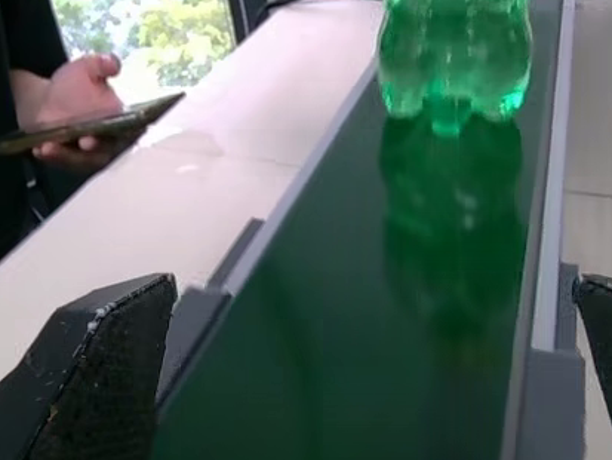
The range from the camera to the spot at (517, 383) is 5.0 inches.
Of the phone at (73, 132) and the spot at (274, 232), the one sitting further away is the phone at (73, 132).
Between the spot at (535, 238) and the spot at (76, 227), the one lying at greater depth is the spot at (76, 227).
